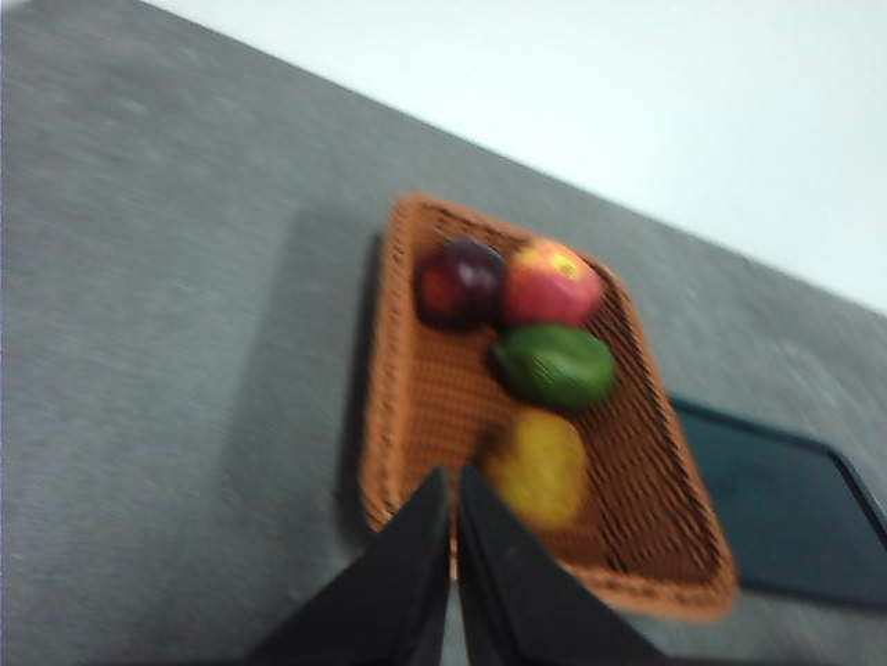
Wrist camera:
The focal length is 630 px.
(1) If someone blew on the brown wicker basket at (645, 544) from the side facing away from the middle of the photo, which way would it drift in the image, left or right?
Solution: left
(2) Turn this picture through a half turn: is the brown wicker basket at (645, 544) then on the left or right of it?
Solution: left
